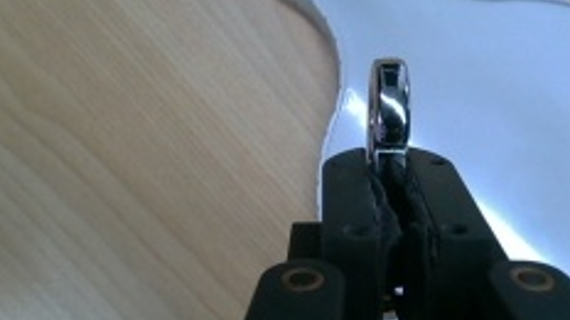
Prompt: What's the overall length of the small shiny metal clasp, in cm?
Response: approx. 1.9cm

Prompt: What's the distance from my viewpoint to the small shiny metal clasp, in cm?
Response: approx. 10.3cm

